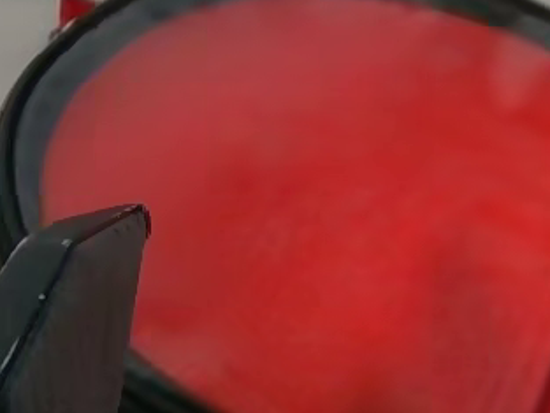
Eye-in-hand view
Question: Give me the range from the camera to the spot at column 434, row 301.
(A) 10.4 in
(B) 6.2 in
Answer: B

Question: I want to know how far the spot at column 429, row 378 is from the camera.
(A) 3.8 in
(B) 8.9 in
(C) 13.6 in
(D) 5.8 in
Answer: D

Question: At what distance from the camera does the spot at column 51, row 299 appear?
(A) 5.7 in
(B) 2.8 in
Answer: B

Question: Tell me the distance between the spot at column 429, row 378 and the spot at column 357, row 294.
(A) 1.0 in
(B) 2.7 in
(C) 1.6 in
Answer: A

Question: Along the viewing direction, how far away is the spot at column 359, row 4?
(A) 4.3 in
(B) 8.8 in
Answer: B

Question: Give me the range from the camera to the spot at column 127, row 50.
(A) 4.3 in
(B) 7.9 in
Answer: B

Question: Estimate, in the real 3D scene, the distance from the spot at column 434, row 301 to the spot at column 359, row 4.
(A) 6.8 in
(B) 4.4 in
Answer: B

Question: For this image, determine the depth of the spot at column 72, row 23.
(A) 3.7 in
(B) 1.7 in
(C) 8.0 in
(D) 17.4 in
Answer: C

